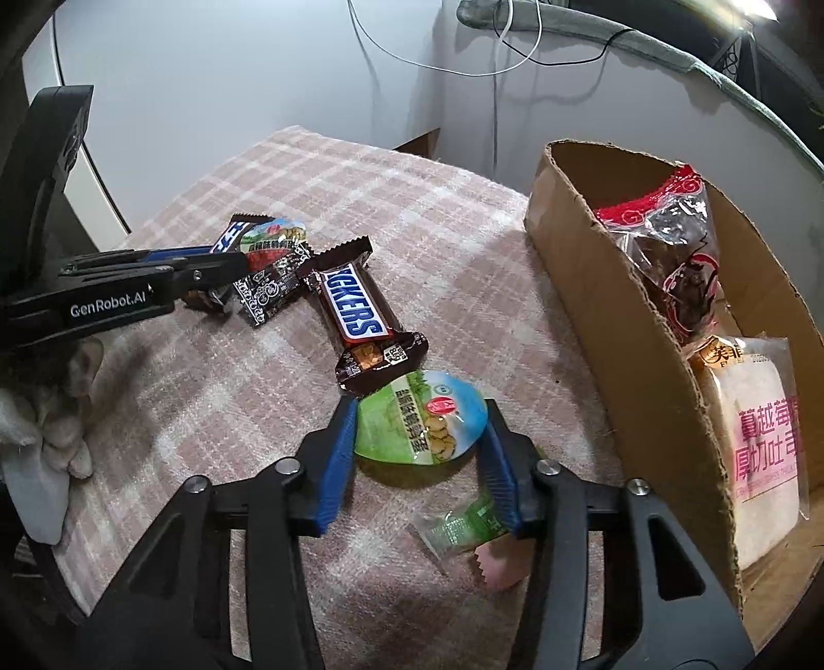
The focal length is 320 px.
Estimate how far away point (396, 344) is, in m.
0.13
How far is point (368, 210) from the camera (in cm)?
20.3
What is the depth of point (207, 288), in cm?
13.8
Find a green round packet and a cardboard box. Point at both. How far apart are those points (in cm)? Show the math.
Green round packet: pixel (427, 417), depth ≈ 10.6 cm
Cardboard box: pixel (668, 445), depth ≈ 7.2 cm
Gap in the image plane ≈ 7.7 cm
Depth gap = 10.6 - 7.2 = 3.4 cm
Straight-line distance = √(gap in the image plane² + depth gap²) = √(7.7² + 3.4²) = 8.4 cm
